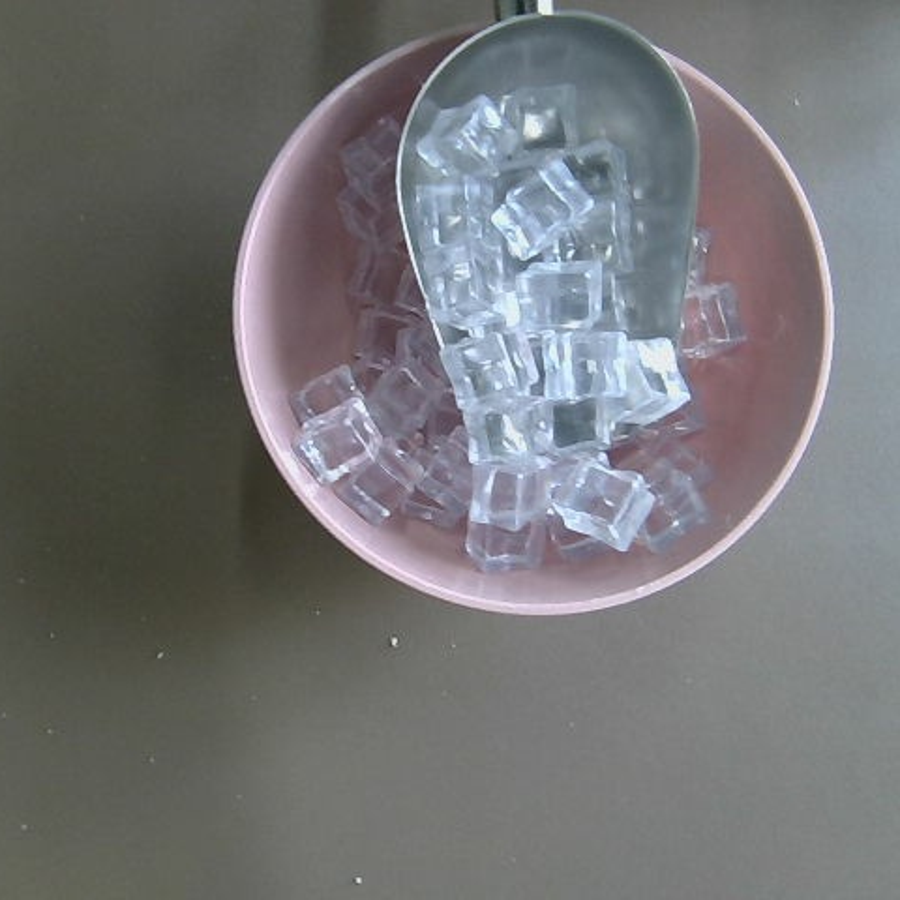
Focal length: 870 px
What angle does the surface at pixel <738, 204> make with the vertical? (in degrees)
11
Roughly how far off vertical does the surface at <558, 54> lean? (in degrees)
51
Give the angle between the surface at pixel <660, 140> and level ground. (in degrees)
48
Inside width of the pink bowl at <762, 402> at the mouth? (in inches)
7.5
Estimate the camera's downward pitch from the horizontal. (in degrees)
81
